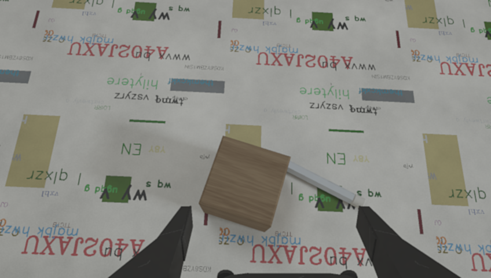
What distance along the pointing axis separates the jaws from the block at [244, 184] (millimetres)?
85 mm
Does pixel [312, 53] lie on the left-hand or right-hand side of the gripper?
Right
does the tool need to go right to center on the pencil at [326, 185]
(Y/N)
Y
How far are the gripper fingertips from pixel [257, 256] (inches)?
5.5 in
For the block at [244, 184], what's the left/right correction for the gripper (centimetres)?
Left by 1.4 cm
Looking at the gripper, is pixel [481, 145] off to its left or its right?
Right
